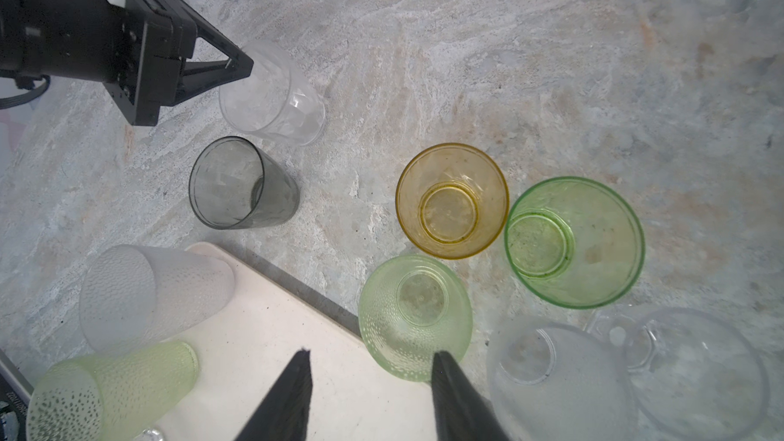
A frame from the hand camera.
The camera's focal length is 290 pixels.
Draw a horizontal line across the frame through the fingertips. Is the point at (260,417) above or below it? below
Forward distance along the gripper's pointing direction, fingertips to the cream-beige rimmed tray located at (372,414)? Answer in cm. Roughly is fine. 9 centimeters
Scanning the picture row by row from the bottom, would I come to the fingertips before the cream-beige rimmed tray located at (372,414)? no
